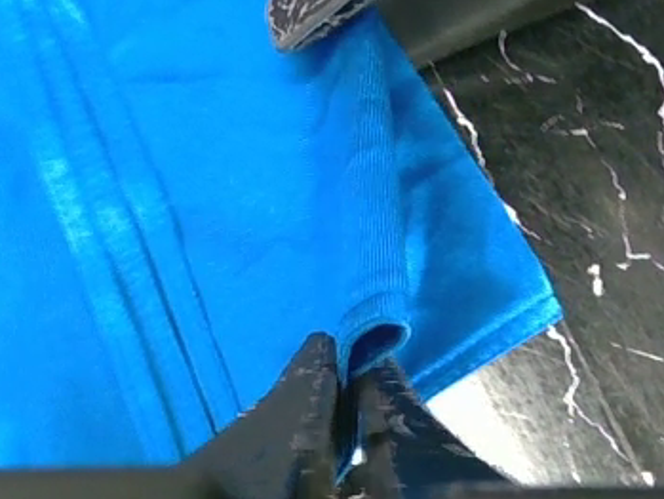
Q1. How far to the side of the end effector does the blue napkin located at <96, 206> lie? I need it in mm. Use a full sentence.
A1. With respect to the gripper tips, the lateral displacement of the blue napkin located at <96, 206> is 69 millimetres to the left.

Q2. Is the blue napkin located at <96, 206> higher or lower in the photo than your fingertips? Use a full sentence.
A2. In the photo, the blue napkin located at <96, 206> appears higher than the fingertips.

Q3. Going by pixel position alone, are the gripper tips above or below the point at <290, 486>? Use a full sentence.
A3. In the camera image, the gripper tips are above the point at <290, 486>.

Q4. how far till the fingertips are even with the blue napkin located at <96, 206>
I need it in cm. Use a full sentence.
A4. Depth-wise, along the approach, the blue napkin located at <96, 206> lies in front of the fingers by 5.7 centimetres.

